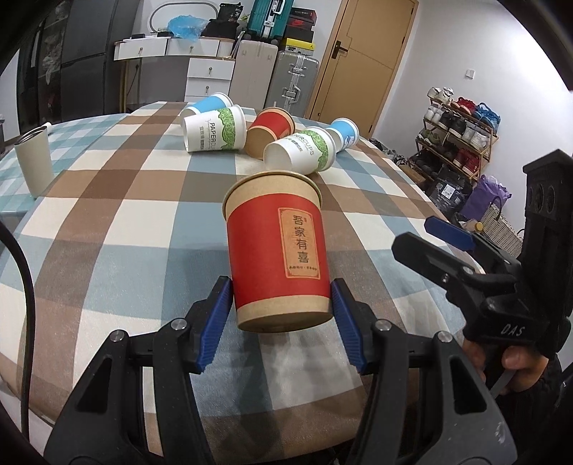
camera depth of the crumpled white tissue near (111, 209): no crumpled white tissue in this image
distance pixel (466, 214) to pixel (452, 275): 1866 millimetres
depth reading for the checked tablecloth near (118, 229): 185 millimetres
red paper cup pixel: (277, 254)
